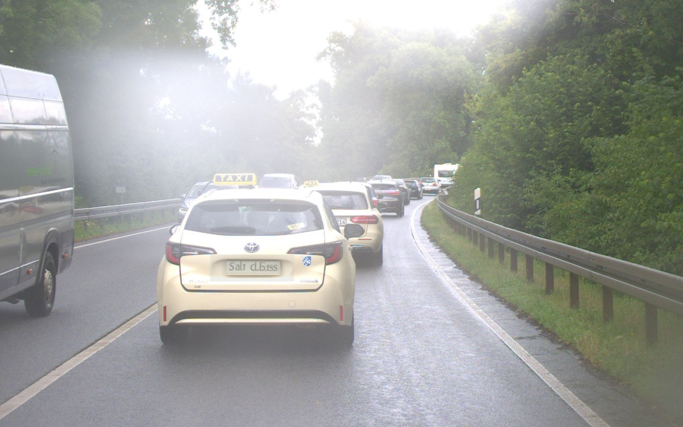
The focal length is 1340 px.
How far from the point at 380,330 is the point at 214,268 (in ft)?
9.25

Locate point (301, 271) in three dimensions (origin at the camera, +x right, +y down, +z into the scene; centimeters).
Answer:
(-34, 48, 1115)

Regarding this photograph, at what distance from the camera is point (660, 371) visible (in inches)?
398

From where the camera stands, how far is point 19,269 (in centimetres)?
1262

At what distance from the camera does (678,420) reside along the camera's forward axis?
8269 millimetres

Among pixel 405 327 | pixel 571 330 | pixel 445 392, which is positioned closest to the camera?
pixel 445 392

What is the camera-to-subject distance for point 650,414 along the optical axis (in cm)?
887

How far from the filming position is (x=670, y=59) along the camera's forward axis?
29.2m

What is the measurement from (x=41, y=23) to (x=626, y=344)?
27.1m

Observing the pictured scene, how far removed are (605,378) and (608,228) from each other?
9.97 meters

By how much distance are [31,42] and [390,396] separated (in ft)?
116

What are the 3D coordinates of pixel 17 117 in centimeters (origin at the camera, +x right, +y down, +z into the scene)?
(-319, -94, 1316)

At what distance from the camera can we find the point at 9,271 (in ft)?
41.8

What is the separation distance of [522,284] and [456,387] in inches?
331

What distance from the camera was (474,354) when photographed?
11.7 m

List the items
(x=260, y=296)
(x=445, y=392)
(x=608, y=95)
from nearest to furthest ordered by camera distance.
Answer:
(x=445, y=392) < (x=260, y=296) < (x=608, y=95)

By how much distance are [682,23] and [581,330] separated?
17864 mm

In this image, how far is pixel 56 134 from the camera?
48.3ft

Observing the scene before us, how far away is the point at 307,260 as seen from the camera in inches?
438

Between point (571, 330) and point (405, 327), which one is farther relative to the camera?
point (405, 327)

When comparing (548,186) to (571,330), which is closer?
(571,330)

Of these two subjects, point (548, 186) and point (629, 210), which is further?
point (548, 186)

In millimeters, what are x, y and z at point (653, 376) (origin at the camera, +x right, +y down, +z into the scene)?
(2260, 1170, 9704)
